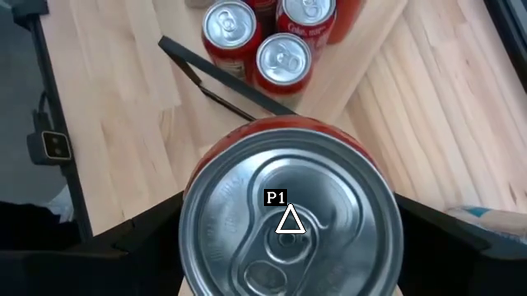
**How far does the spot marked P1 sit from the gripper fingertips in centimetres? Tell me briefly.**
About 3.1 cm straight-line.

